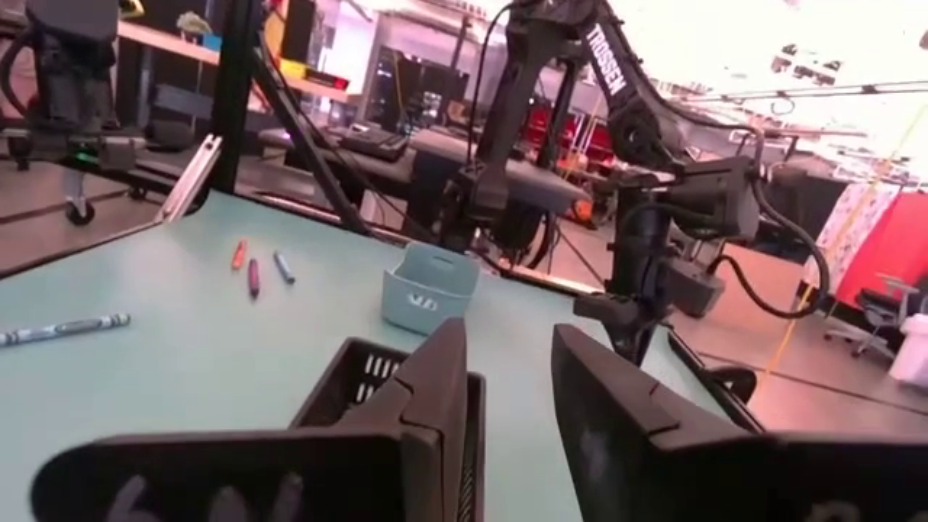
Which way is the teal-tipped crayon at pixel column 23, row 335 from the gripper, left or right?
A: left
B: right
Answer: A
What is the depth value of the teal-tipped crayon at pixel column 23, row 335?
A: 5.6 cm
B: 32.7 cm
C: 10.1 cm
D: 18.2 cm
Answer: B
